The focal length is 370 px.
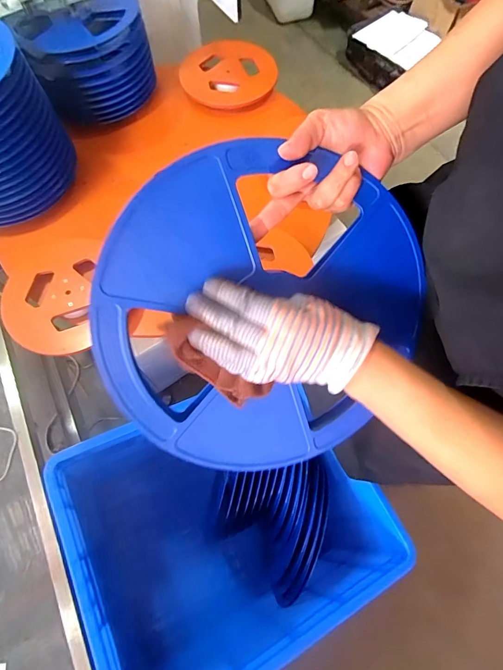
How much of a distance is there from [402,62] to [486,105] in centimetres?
179.7

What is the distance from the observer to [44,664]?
0.635m

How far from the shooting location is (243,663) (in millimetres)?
651

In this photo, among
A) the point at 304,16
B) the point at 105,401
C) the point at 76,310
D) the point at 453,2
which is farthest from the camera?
the point at 304,16

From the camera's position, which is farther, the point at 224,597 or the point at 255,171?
the point at 224,597

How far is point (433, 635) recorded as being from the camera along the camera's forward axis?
109.9 centimetres

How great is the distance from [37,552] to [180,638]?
1.400 feet

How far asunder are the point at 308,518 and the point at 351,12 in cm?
229.7

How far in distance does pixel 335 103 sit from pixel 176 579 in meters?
2.016

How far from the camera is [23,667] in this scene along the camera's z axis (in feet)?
2.056

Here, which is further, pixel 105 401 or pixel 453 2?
pixel 453 2

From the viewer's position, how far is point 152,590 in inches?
35.75

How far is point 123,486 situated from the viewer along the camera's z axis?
40.48 inches

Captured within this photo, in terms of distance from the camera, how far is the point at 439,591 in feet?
3.793

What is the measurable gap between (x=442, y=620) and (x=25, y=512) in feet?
3.966

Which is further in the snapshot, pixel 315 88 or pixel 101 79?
pixel 315 88

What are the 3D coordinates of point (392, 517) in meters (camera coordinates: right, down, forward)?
(0.291, 0.379, 0.769)

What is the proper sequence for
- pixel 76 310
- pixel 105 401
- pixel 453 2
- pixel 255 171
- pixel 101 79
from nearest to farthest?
1. pixel 255 171
2. pixel 76 310
3. pixel 101 79
4. pixel 105 401
5. pixel 453 2

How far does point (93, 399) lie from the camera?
48.75 inches

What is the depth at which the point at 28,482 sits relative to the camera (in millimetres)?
718

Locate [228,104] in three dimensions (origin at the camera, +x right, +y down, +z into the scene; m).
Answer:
(-0.064, -0.628, 1.010)

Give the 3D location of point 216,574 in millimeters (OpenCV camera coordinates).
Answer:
(-90, 620, 959)

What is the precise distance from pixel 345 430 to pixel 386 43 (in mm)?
1954
